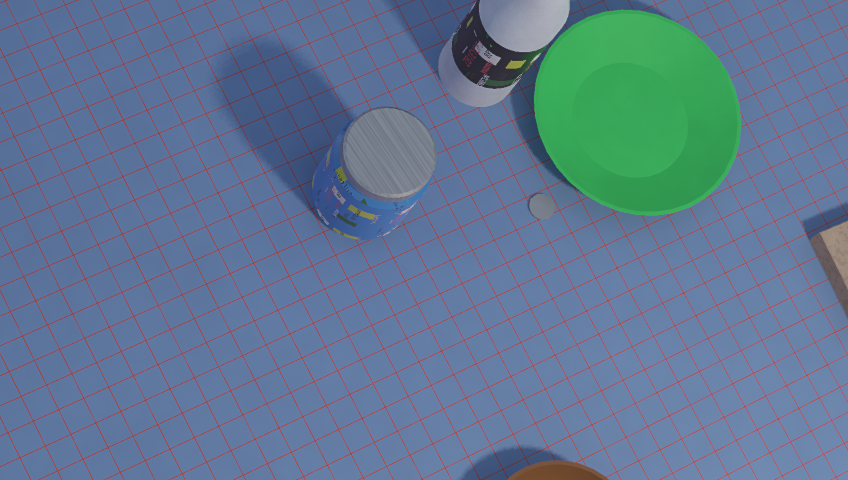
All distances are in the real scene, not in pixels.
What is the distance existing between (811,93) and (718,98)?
0.289ft

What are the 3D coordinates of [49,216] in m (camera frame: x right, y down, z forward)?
(-0.265, -0.017, 1.721)

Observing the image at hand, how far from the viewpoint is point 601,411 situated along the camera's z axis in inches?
70.15

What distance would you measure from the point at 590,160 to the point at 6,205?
43.7cm

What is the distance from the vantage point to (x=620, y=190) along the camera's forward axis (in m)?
1.824

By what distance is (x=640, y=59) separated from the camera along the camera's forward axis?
186.7 centimetres

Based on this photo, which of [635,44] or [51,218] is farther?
[635,44]

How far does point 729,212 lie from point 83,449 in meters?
0.526

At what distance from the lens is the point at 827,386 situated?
72.16 inches

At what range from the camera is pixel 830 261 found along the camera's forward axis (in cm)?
184.6

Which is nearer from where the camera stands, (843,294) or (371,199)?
(371,199)

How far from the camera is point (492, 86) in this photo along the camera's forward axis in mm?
1787

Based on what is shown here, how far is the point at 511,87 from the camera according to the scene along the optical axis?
1.807 metres

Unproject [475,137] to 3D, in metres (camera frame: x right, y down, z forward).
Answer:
(0.038, -0.077, 1.820)

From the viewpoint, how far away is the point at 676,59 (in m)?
1.868

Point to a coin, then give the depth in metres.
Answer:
(541, 206), 1.815 metres

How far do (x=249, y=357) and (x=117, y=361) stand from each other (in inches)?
3.70

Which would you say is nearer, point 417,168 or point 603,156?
point 417,168
